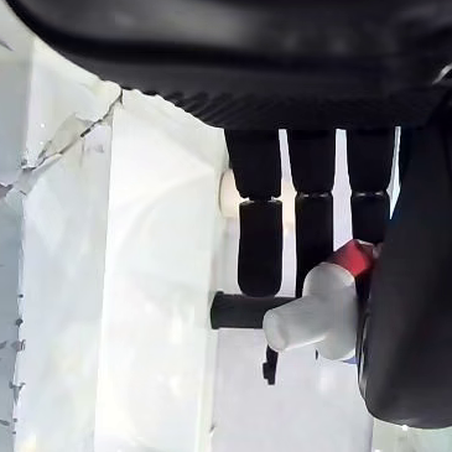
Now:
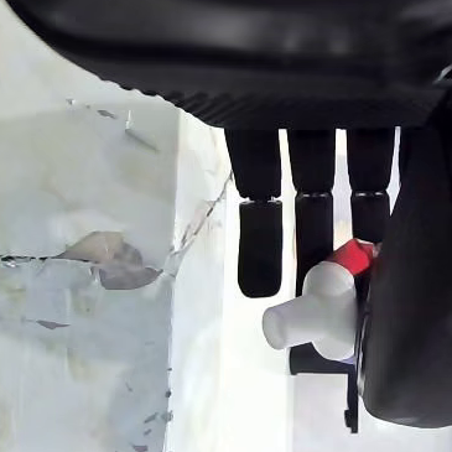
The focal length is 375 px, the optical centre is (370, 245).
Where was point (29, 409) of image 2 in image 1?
out of view
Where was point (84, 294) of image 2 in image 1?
out of view
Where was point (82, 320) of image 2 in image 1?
out of view
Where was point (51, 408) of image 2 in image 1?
out of view
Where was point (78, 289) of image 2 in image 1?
out of view
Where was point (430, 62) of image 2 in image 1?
on the gripper
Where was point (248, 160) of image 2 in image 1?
on the gripper
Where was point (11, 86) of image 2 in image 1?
out of view
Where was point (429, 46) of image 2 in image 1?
on the gripper
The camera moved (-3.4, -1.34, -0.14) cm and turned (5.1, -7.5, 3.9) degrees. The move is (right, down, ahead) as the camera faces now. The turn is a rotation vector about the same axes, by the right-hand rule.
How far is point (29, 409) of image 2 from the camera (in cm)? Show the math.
In image 1: out of view, so can't triangulate
Depth ≈ 19.1 cm
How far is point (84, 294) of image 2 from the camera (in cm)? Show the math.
In image 1: out of view, so can't triangulate
Depth ≈ 19.4 cm
